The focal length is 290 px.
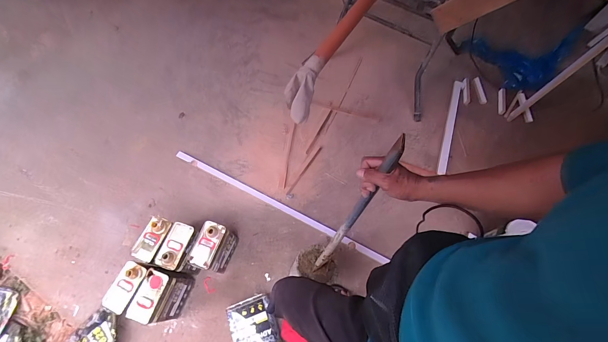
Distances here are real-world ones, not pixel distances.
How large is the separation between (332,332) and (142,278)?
0.851 metres

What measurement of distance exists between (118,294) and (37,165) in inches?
41.85

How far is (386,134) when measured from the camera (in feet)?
5.293

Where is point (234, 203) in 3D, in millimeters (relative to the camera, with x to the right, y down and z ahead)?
(-339, 156, 1416)

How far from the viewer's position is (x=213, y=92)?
172.6cm

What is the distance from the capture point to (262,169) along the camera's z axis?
1490 mm

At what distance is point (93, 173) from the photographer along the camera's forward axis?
1547 millimetres

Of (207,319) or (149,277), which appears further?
(207,319)

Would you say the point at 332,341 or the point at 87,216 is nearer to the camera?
the point at 332,341

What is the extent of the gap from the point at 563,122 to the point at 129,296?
7.657ft

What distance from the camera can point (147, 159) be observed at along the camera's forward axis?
156.4 centimetres

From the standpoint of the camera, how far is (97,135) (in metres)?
1.644

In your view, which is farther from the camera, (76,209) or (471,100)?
(471,100)

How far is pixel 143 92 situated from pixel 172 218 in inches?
30.89

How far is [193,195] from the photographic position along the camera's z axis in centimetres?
145.2

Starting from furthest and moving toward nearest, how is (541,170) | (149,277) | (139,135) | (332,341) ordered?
(139,135) > (149,277) > (332,341) > (541,170)

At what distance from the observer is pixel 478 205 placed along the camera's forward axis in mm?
474

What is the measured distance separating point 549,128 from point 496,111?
341mm

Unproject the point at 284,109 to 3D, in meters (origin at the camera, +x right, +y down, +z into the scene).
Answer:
(-0.111, -0.346, 1.623)

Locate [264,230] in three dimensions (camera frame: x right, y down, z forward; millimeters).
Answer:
(-184, 275, 1349)

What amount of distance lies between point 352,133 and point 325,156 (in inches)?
8.34

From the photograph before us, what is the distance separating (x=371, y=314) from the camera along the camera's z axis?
1.546 feet

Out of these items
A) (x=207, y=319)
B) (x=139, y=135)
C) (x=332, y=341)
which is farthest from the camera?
(x=139, y=135)
